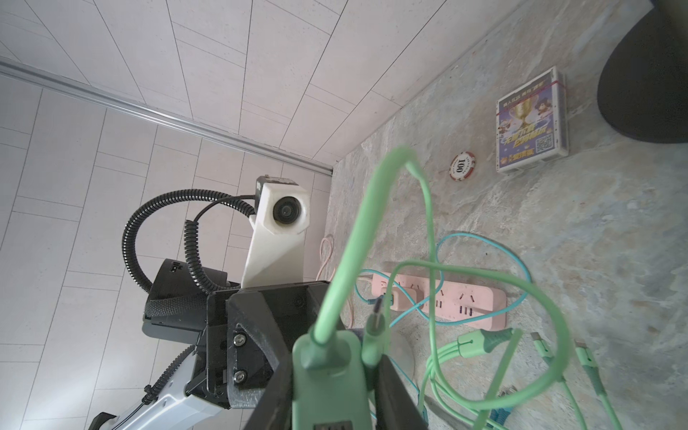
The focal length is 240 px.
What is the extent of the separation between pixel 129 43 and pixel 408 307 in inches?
29.37

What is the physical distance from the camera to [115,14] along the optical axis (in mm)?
451

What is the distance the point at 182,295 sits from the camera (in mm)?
243

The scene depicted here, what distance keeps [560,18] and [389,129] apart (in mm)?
325

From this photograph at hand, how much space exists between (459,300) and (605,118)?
211 millimetres

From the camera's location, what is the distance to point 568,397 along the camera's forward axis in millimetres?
211

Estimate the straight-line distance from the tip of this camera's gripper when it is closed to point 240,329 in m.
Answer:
0.101

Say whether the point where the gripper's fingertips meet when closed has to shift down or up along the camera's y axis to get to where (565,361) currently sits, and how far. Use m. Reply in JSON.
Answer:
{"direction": "down", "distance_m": 0.058}

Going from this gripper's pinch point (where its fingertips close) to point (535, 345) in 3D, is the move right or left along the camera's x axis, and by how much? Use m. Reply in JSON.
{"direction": "right", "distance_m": 0.198}

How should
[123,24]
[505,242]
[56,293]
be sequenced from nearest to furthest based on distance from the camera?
[505,242], [123,24], [56,293]

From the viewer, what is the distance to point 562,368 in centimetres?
21.2

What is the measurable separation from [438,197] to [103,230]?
2.812ft

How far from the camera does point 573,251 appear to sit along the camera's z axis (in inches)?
8.92

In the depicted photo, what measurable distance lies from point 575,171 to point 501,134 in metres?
0.084

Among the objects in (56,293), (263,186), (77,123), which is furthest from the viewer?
(77,123)

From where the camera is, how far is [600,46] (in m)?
0.234

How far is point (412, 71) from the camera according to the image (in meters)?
0.461

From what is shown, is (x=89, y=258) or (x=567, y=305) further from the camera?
(x=89, y=258)

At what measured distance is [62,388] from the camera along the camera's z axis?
605mm

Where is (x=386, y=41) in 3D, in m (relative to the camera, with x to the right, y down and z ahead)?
(0.091, -0.300, 0.414)

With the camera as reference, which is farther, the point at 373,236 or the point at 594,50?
the point at 594,50

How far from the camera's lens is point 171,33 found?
1.548 feet

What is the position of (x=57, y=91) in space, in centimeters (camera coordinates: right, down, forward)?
(-75.1, -34.8, 65.5)

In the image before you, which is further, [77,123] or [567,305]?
[77,123]

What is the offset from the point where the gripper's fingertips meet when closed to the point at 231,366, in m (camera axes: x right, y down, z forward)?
(-0.071, 0.038, 0.072)

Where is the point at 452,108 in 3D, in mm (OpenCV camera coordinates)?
(197, -184, 397)

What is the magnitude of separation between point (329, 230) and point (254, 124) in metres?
0.389
